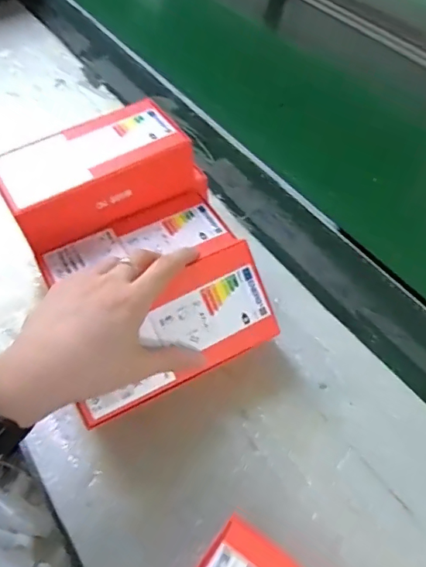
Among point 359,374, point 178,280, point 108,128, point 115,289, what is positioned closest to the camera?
point 115,289

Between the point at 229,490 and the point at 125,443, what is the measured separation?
0.319 feet

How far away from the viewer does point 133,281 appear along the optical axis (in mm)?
367

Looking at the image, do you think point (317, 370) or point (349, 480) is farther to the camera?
point (317, 370)

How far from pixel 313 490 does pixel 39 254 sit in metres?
0.33

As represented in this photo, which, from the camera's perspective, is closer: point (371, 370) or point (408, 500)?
point (408, 500)

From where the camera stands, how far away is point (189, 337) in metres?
0.40

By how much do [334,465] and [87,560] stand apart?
20.4 centimetres

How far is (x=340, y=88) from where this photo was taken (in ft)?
2.74

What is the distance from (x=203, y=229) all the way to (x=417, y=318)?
0.23m

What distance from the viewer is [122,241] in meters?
0.48

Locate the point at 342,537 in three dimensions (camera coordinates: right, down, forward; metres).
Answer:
(0.099, 0.193, 0.364)

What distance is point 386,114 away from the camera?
2.699 feet

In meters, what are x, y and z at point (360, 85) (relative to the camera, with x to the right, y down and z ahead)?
(0.251, -0.336, 0.822)

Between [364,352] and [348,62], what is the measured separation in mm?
566

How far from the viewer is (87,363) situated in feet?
1.10

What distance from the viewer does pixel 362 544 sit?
1.181ft

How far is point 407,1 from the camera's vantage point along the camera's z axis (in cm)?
183.0

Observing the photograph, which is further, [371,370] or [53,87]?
[53,87]

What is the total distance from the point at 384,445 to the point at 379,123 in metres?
0.61

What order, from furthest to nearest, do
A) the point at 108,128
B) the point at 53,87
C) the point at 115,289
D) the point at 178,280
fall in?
the point at 53,87
the point at 108,128
the point at 178,280
the point at 115,289

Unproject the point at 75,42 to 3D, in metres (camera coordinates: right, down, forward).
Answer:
(-0.225, -0.397, 0.813)

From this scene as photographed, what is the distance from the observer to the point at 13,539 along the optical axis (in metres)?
0.64
